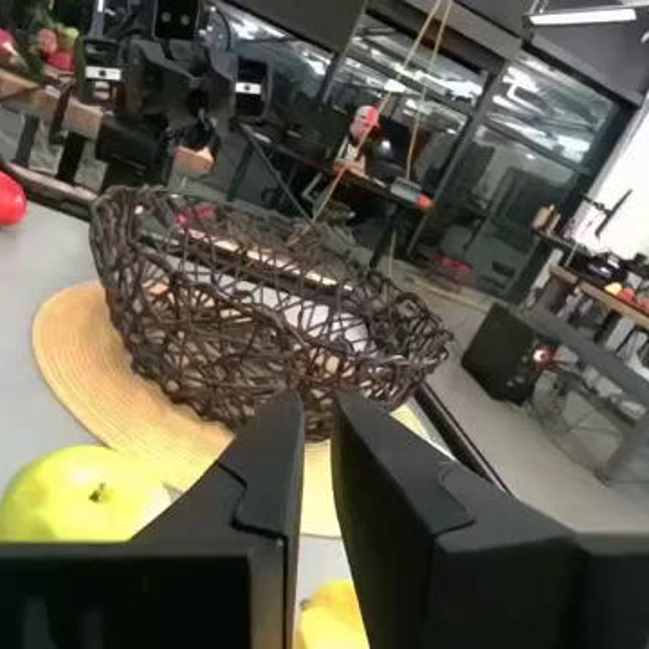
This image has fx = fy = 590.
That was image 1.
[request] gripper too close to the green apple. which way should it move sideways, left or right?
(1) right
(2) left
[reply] 1
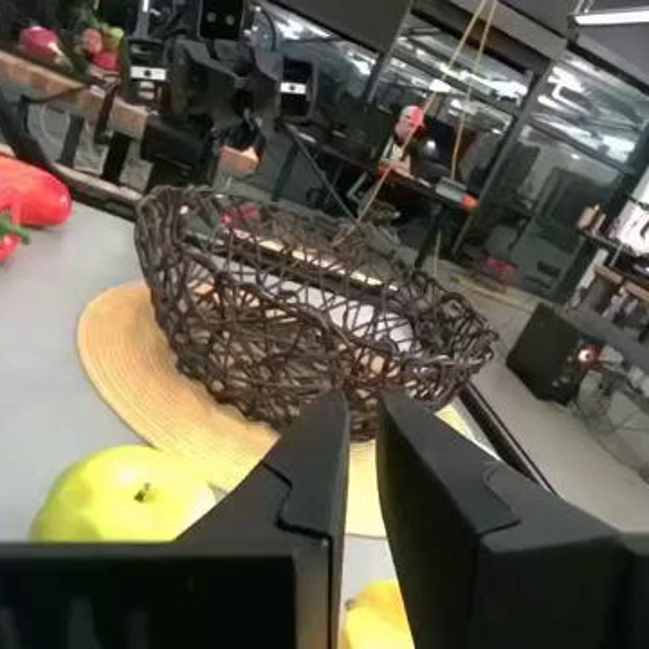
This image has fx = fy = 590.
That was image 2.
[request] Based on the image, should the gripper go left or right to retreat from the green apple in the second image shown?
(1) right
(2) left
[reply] 1
